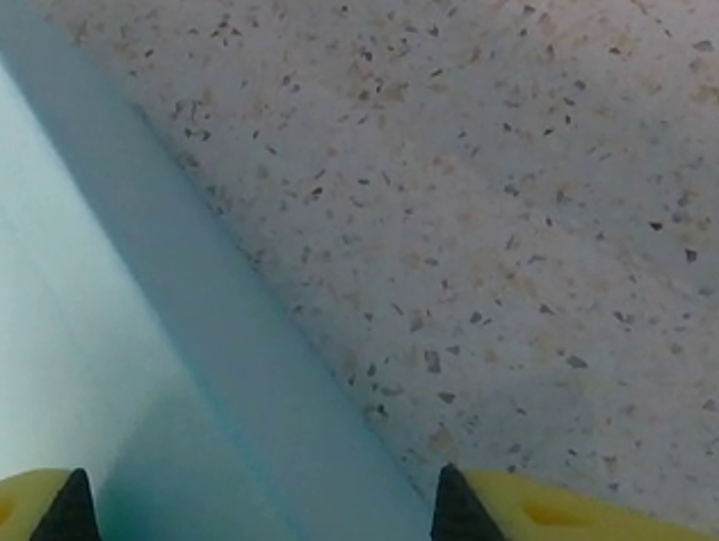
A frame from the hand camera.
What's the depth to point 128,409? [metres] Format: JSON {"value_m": 0.096}
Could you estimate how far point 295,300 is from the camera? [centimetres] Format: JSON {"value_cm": 19.8}
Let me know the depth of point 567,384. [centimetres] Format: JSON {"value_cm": 18.7}
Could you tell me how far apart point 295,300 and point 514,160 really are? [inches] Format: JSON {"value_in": 2.2}
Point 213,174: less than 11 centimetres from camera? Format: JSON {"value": false}
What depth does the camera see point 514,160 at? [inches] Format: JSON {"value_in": 7.7}
